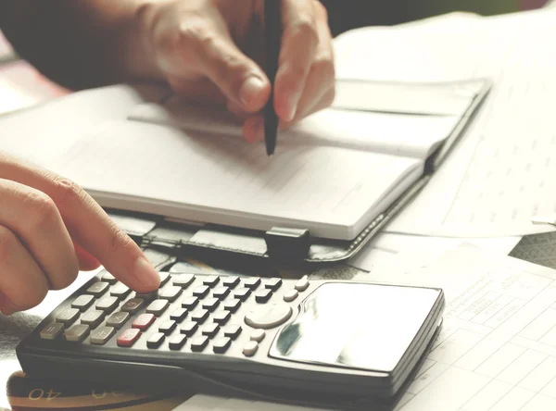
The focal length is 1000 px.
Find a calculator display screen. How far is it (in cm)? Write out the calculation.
Pixel: (355, 326)
Endpoints: (271, 346), (431, 309)
Size in the image = √((431 - 271)² + (346 - 309)²) = 164 px
Actual size ≈ 5.8 cm
Depth = focal length × actual size / size in the image = 1000 × 5.8 / 164 = 35.4 cm
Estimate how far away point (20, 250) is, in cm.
39.4
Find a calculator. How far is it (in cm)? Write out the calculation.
Pixel: (239, 334)
Endpoints: (17, 349), (435, 330)
Size in the image = √((435 - 17)² + (349 - 330)²) = 418 px
Actual size ≈ 15.1 cm
Depth = focal length × actual size / size in the image = 1000 × 15.1 / 418 = 36.1 cm
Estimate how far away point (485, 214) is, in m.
0.461
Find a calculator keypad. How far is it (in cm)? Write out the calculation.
Pixel: (179, 314)
Endpoints: (40, 332), (292, 308)
Size in the image = √((292 - 40)² + (332 - 308)²) = 253 px
Actual size ≈ 9.5 cm
Depth = focal length × actual size / size in the image = 1000 × 9.5 / 253 = 37.5 cm
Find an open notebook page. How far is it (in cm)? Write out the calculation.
Pixel: (236, 180)
Endpoints: (58, 160), (406, 188)
Size in the image = √((406 - 58)² + (188 - 160)²) = 349 px
Actual size ≈ 17.0 cm
Depth = focal length × actual size / size in the image = 1000 × 17.0 / 349 = 48.7 cm
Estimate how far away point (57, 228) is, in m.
0.397
